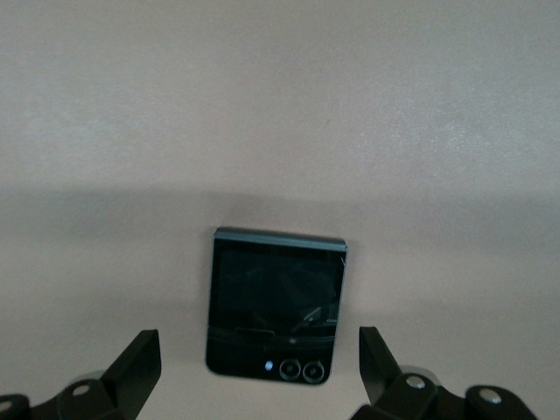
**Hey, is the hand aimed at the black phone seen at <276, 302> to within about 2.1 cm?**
Yes

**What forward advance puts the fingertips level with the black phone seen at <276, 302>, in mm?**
26 mm

